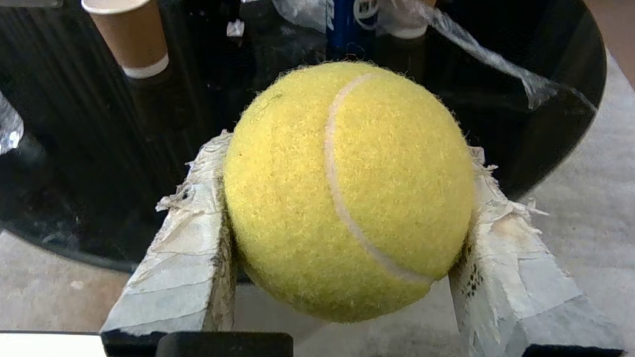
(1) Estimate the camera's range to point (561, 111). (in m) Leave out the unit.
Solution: 0.43
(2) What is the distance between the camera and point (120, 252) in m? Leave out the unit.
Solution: 0.32
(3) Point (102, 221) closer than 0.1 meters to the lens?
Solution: no
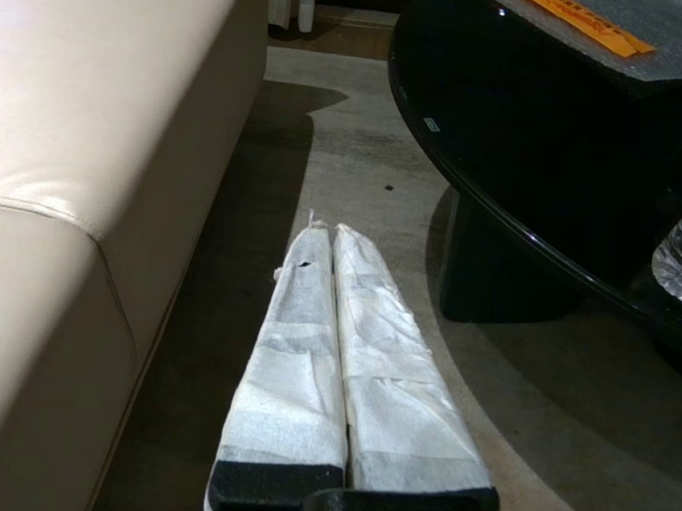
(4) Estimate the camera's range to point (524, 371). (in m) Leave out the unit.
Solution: 0.88
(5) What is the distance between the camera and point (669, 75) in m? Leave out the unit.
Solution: 0.69
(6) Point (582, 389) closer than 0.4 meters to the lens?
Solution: no
